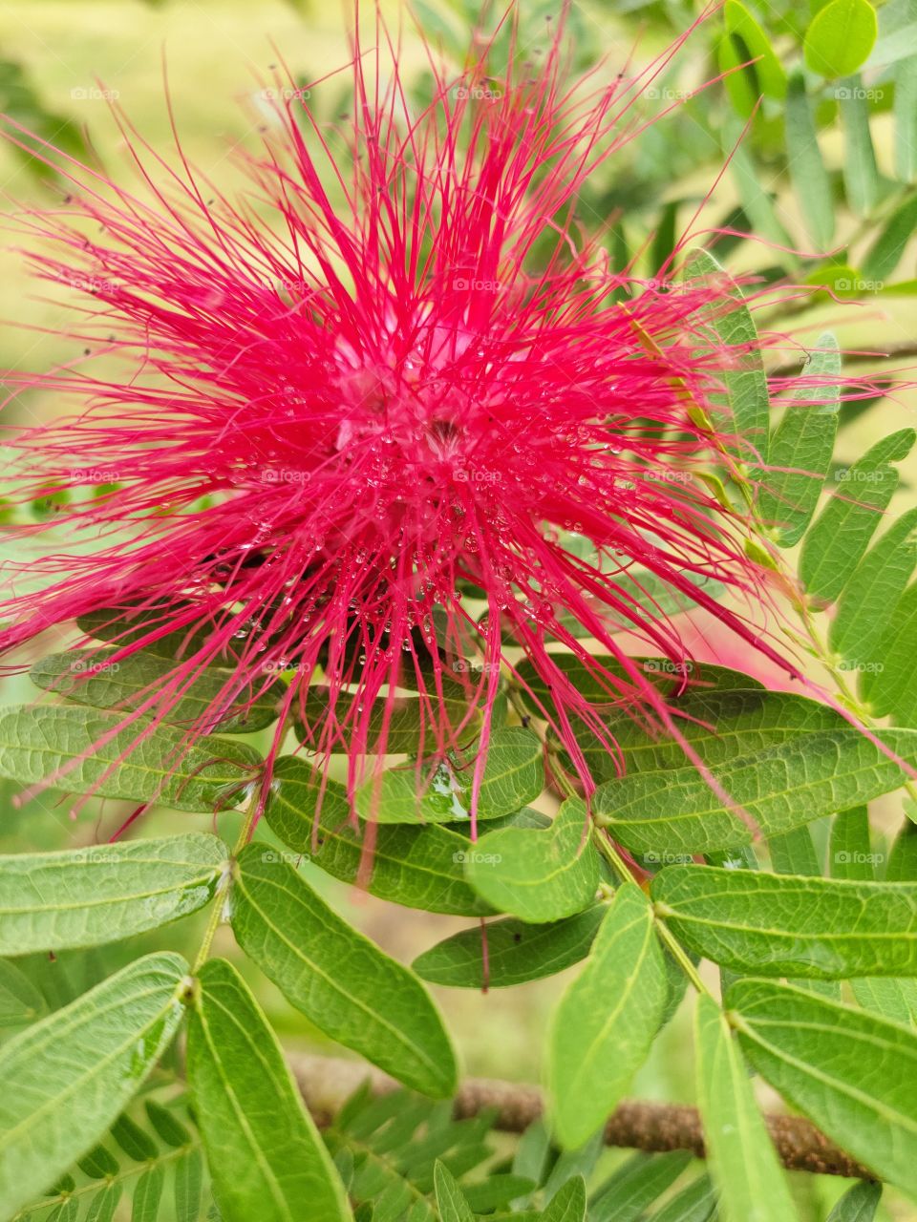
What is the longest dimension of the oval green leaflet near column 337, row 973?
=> 2 centimeters end to end.
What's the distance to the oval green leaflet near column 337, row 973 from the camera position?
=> Looks like 11 centimeters.
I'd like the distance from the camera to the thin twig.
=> Roughly 17 centimeters from the viewpoint.
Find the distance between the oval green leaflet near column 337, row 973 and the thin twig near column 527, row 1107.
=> My estimate is 7 centimeters.
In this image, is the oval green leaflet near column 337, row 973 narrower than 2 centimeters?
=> Yes.
